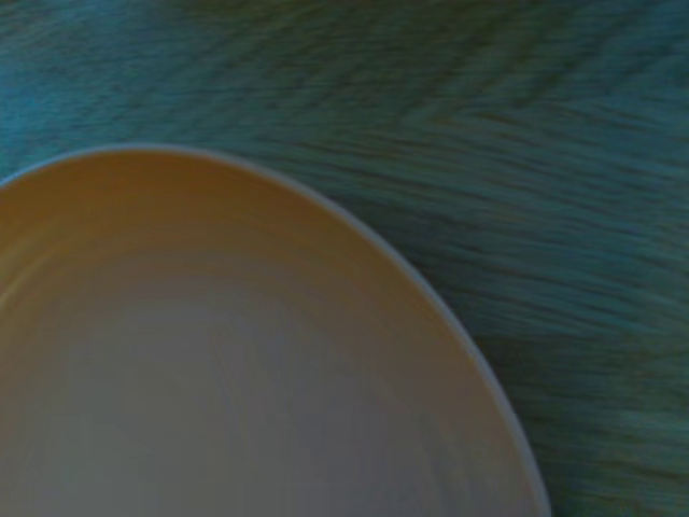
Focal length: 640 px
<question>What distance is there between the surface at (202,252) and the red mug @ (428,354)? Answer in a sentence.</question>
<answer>I can't answer that: there isn't a red mug in the photo.</answer>
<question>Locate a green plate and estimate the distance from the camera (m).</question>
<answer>I don't see any green plate in this image.</answer>
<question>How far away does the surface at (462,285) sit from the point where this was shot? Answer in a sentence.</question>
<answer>Relative to the camera, the surface at (462,285) sits at a depth of 0.153 m.</answer>
